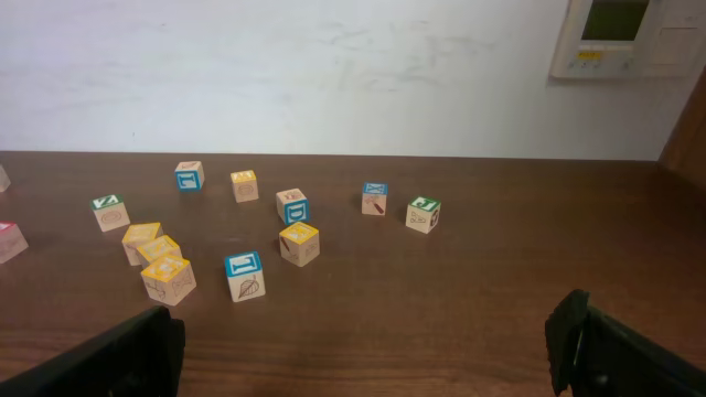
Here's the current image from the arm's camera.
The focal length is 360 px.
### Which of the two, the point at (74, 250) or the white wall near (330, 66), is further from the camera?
the white wall near (330, 66)

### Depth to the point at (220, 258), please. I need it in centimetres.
approx. 37.6 cm

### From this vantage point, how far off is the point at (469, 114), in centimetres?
approx. 59.4 cm

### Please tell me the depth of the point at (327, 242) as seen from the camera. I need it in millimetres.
approx. 407 mm

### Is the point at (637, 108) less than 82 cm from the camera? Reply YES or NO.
YES

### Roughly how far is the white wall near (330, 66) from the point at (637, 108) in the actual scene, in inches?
approx. 20.1 in

